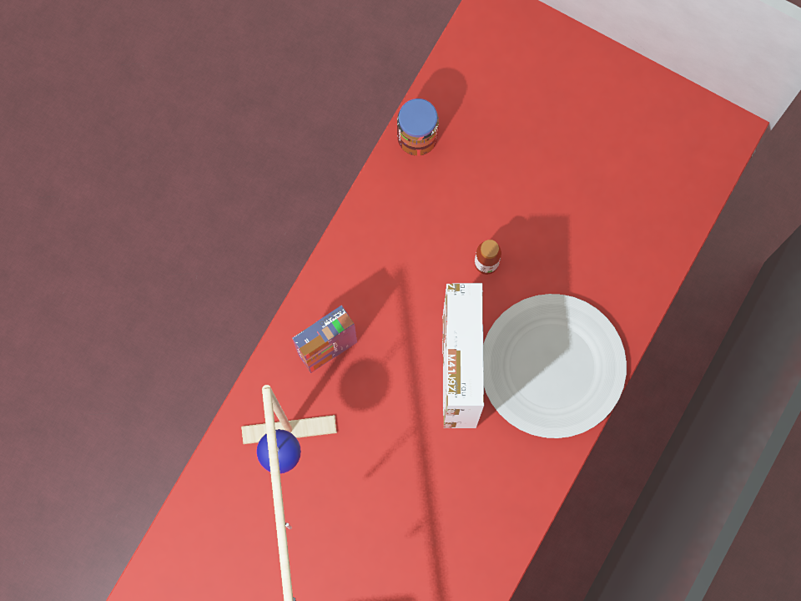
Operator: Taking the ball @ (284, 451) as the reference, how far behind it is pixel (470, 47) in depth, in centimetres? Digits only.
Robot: 51
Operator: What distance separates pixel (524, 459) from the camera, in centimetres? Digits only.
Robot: 278
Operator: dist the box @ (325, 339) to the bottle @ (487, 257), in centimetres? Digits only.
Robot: 32
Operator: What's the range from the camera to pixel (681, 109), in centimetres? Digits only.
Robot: 290
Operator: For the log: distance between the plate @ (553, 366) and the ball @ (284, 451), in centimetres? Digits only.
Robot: 59
